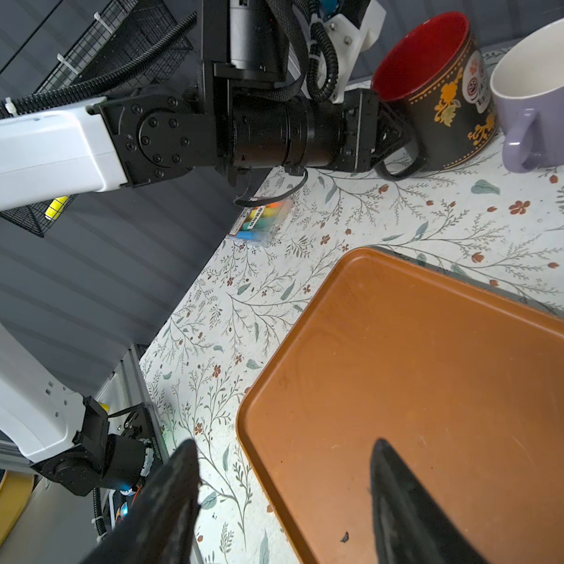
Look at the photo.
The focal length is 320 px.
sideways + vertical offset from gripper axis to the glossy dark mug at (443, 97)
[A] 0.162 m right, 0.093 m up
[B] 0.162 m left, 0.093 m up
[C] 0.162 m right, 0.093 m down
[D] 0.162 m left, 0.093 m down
[A]

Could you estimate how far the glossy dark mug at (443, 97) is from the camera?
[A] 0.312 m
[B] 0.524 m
[A]

